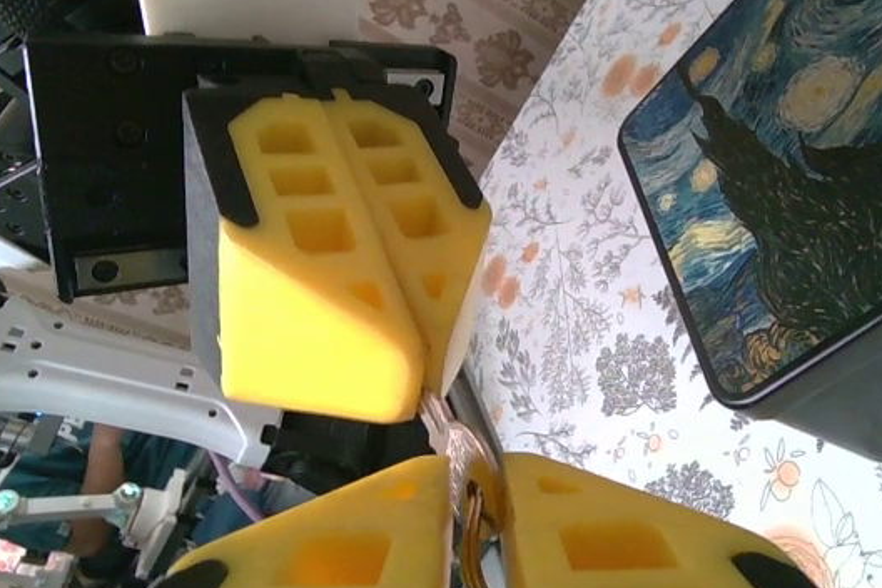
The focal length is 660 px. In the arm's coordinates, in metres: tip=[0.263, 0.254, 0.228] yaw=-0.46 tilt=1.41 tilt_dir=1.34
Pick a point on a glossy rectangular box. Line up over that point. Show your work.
Glossy rectangular box: pixel (812, 152)
Going straight down, the gripper lands: below the image
Gap right in the image ≈ 0.035 m
Gap up in the image ≈ 0.143 m
Image right, in the arm's axes = (cos(yaw), sin(yaw)) = (cos(-0.46), sin(-0.46)) = (0.896, -0.444)
Image up, in the arm's axes = (-sin(yaw), cos(yaw)) = (0.444, 0.896)
Move = gap right * image right + gap up * image up = 0.035 * (0.896, -0.444) + 0.143 * (0.444, 0.896) = (0.095, 0.113) m
Target = tip + move = (0.263, 0.254) + (0.095, 0.113) = (0.358, 0.367) m
Distance to move = sqrt(0.095^2 + 0.113^2) = 0.148 m
Already lined up (within 0.02 m)? 0.148 >= 0.02, so no
